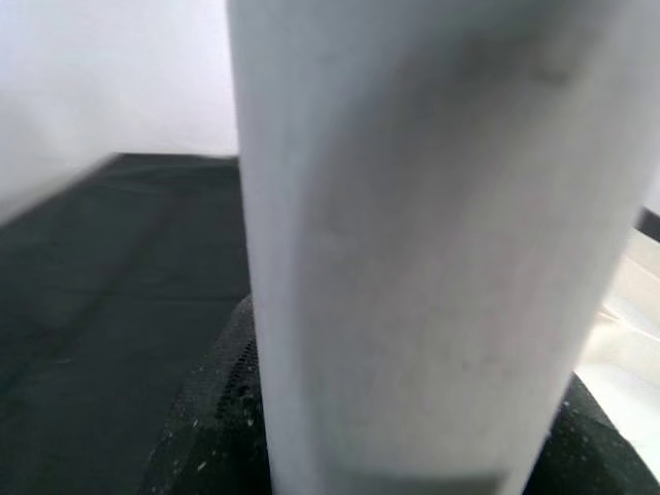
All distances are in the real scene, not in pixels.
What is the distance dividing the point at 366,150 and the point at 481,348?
1.16 inches

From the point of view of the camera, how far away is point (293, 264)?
0.171 feet

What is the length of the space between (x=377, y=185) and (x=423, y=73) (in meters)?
0.012

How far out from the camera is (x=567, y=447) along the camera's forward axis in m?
0.062

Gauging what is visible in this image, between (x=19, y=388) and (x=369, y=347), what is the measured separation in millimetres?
278

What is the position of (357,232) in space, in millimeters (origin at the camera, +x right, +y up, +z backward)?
(3, 1, -47)

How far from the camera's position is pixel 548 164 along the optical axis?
0.144 ft

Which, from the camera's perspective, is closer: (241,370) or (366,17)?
(366,17)

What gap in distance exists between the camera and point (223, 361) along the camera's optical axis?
6.7 cm

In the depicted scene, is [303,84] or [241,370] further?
[241,370]

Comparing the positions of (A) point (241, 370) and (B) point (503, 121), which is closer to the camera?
(B) point (503, 121)

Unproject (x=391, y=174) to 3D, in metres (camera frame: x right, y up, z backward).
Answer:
(0.006, 0.007, -0.044)

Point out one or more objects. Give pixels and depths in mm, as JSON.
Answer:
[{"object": "leg", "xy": [434, 237], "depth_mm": 46}]

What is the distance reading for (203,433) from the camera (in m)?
0.058

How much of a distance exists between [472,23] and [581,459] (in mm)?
61

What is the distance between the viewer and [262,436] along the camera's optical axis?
0.061m

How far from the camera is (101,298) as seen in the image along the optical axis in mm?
309

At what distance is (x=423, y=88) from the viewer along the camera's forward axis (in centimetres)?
4.0
